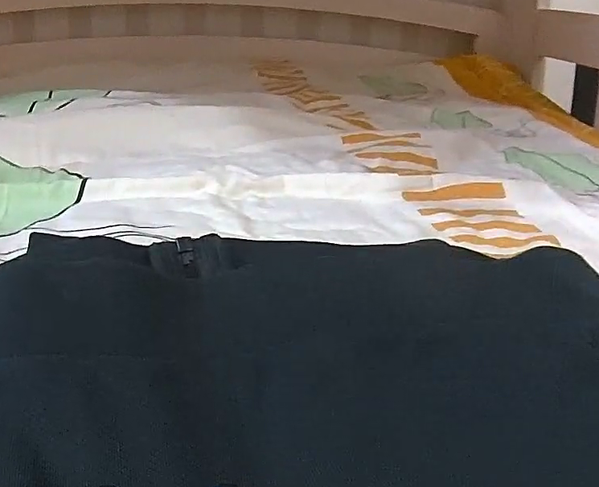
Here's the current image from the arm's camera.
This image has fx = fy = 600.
Find the large dark navy garment and give the pixel. If something is missing from the image, reply "skip".
(175, 378)
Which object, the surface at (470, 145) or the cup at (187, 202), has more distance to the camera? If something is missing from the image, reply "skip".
skip
